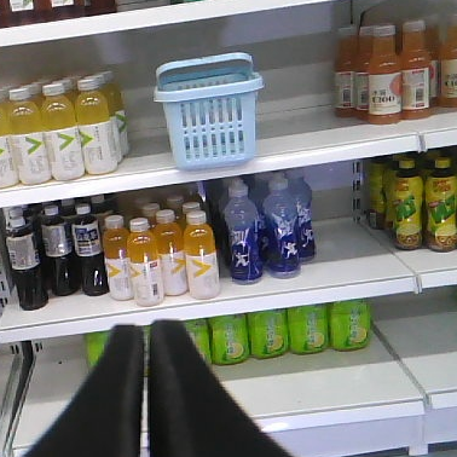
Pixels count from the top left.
Tell me the x, y and z of the basket handle as seen from the camera, in metres, with x forward, y right, z down.

(1.021, 0.083, -0.256)

